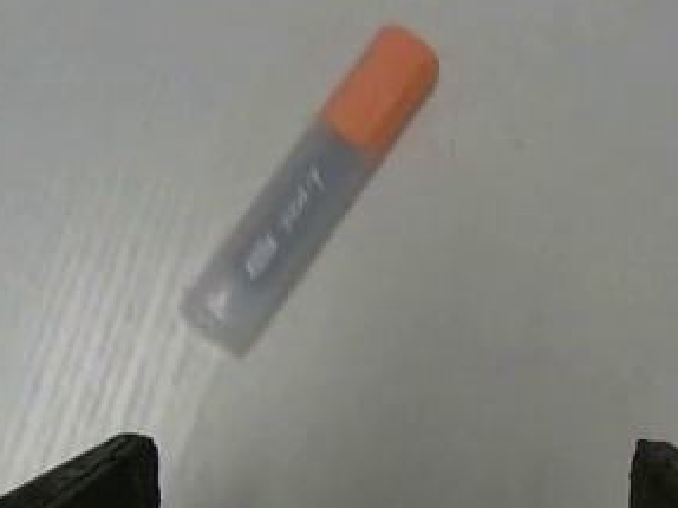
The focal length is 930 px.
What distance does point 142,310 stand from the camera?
0.946 ft

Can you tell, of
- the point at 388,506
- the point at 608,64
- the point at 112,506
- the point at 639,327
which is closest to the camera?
the point at 112,506

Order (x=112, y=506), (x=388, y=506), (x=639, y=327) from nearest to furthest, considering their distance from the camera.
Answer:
(x=112, y=506) < (x=388, y=506) < (x=639, y=327)

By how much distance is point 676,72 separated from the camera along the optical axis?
336mm

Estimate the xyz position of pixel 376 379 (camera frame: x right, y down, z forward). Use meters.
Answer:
(0.012, 0.040, 0.293)

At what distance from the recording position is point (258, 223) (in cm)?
28.9

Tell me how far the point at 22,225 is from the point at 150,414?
2.70 inches

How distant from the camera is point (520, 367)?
0.985 ft

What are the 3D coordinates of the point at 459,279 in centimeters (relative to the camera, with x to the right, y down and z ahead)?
(4.0, 0.9, 30.5)

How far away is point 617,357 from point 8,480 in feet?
0.64

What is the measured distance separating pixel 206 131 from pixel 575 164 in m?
0.12

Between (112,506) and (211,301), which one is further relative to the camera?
(211,301)

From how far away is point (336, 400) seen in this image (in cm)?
28.9

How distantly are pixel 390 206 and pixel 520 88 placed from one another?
0.212 ft

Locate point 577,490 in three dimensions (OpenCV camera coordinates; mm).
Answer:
(78, 77, 292)

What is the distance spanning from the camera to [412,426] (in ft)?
0.95

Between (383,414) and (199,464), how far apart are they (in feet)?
0.19

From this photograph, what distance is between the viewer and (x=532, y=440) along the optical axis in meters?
0.29

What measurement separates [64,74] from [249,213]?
2.87 inches

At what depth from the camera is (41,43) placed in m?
0.30

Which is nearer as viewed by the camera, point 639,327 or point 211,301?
point 211,301

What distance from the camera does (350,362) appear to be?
0.29 meters

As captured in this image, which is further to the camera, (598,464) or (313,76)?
(313,76)
